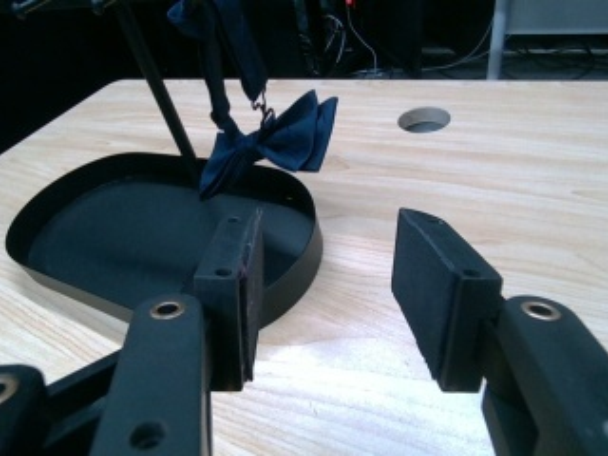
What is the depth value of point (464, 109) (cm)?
40.3

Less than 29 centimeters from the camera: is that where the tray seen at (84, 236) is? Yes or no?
No.

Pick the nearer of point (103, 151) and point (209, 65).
point (209, 65)

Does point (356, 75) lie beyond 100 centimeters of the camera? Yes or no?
Yes.

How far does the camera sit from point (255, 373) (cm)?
24.1

